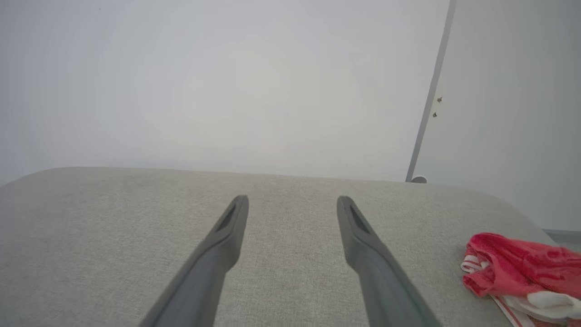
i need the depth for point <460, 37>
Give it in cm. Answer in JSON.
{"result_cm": 44.5}
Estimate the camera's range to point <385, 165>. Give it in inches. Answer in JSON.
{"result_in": 23.4}
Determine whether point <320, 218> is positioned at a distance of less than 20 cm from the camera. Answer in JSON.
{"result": false}
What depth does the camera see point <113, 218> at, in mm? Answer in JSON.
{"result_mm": 327}
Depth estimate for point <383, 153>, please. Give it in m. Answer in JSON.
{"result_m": 0.580}
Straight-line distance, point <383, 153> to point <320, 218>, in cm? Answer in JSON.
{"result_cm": 34.5}
